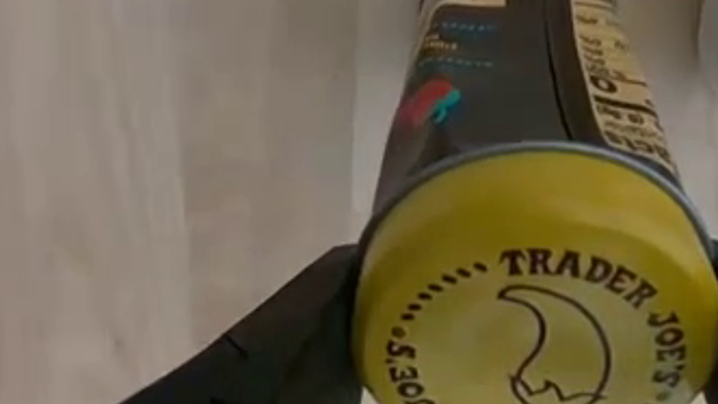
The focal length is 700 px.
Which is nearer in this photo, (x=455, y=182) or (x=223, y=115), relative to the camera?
(x=455, y=182)

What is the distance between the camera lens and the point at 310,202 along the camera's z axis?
0.207m

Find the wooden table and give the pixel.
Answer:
[107, 87]

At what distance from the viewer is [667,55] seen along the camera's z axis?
18.0 cm

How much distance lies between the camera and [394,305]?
8.5 centimetres

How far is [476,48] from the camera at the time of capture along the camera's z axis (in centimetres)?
11.1

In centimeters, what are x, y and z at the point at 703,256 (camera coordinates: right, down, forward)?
(4.2, 0.7, 8.0)

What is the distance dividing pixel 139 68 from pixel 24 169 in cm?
4.6

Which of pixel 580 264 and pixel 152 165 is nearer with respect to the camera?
pixel 580 264

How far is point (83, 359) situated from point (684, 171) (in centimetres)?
19.4

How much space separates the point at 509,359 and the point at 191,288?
0.500ft

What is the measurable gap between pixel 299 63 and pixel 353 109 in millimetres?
19

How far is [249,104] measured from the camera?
196 mm

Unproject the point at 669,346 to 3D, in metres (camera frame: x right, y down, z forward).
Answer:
(0.038, 0.018, 0.082)

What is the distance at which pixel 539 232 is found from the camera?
0.078 metres

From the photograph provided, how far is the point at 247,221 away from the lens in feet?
0.694

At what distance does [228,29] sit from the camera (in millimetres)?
188

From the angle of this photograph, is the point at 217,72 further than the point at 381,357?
Yes
